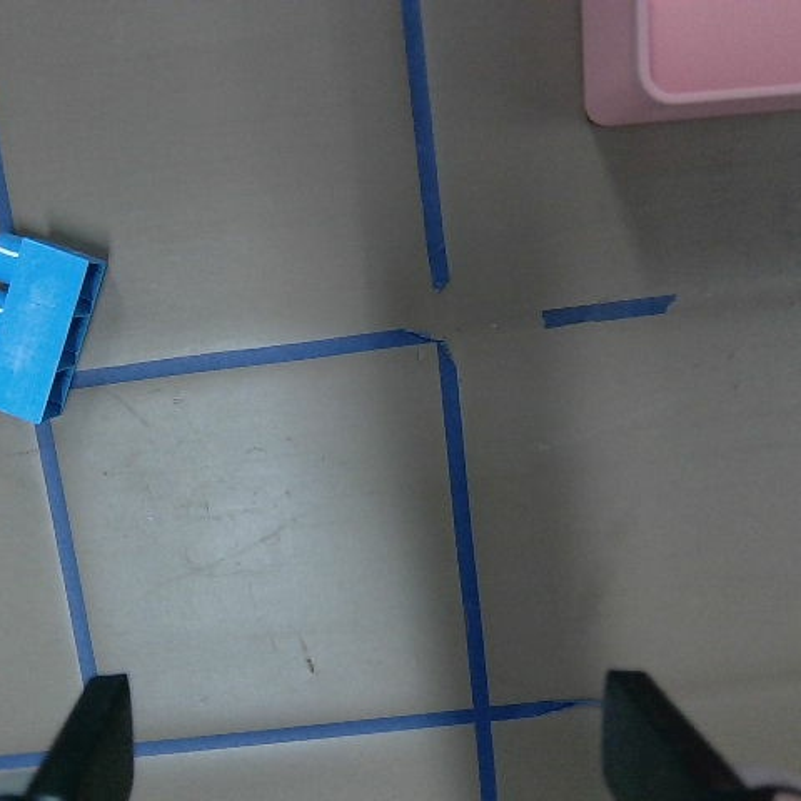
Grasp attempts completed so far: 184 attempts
Should the TCP slide left or right to align with the blue block near column 29, row 326? Tell me briefly.

The answer is left.

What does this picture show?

It shows a grey surface marked with strips of blue tape, with a blue plastic object on the left and part of a pink container at the top right.

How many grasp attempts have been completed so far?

184 attempts

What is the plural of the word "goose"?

Geese

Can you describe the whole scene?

The camera looks down on a scuffed grey surface where blue tape forms a rough grid. A blue plastic object sits at the left edge, and a pink container is partly in view at the top right. Two dark gripper fingers show at the bottom of the photo.

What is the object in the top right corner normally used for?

It looks like an open container, which is normally used for holding or storing things.

